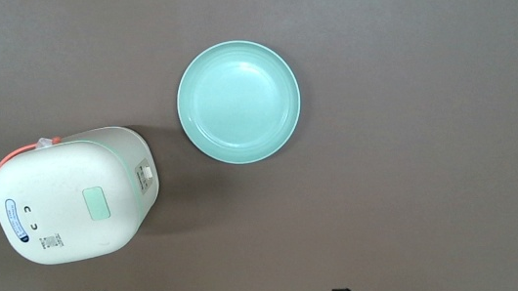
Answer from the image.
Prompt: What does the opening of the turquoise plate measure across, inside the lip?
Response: 18.4 centimetres

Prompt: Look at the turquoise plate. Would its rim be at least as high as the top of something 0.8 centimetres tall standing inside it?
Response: yes

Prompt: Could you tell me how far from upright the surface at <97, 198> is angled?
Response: 83 degrees

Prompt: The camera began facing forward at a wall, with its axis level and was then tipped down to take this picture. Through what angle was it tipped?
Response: 77 degrees

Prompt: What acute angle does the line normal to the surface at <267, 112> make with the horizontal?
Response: 86 degrees

